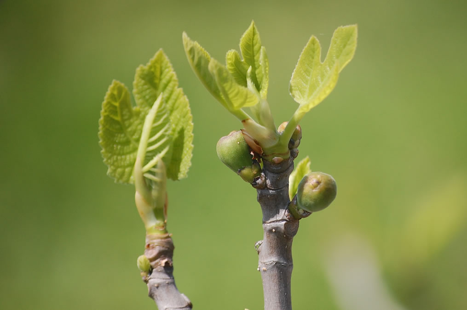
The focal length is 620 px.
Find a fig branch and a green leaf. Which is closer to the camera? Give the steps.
Fig branch: pixel (273, 145), depth ≈ 23.0 cm
Green leaf: pixel (174, 107), depth ≈ 26.2 cm
Compare the depths: 23.0 < 26.2
Answer: fig branch
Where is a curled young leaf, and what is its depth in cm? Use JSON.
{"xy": [119, 132], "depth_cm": 25.9}
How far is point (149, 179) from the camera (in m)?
0.258
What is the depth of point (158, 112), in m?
0.260
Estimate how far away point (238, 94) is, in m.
0.217
